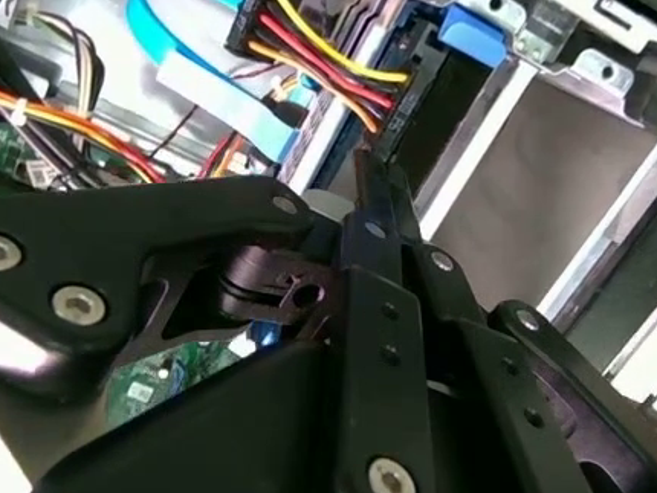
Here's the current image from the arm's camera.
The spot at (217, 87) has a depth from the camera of 5.1 inches.
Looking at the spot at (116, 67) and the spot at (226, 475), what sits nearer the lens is the spot at (226, 475).
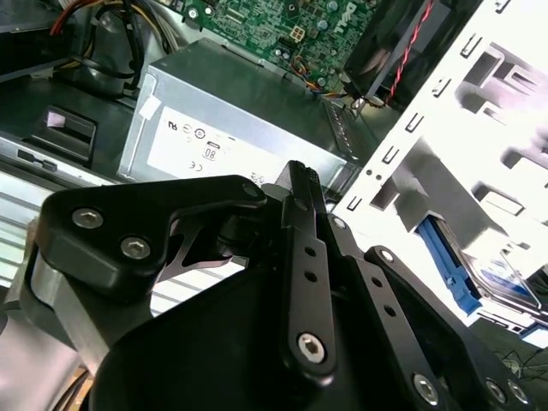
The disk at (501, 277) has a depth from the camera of 12.7 inches.
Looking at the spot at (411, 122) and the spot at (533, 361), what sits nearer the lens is the spot at (411, 122).
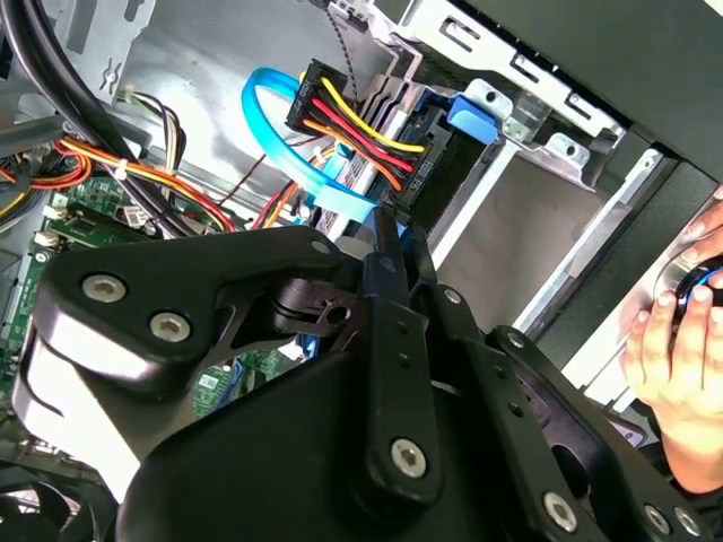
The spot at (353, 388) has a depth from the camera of 3.2 inches.
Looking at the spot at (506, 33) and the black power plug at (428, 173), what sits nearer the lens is the spot at (506, 33).
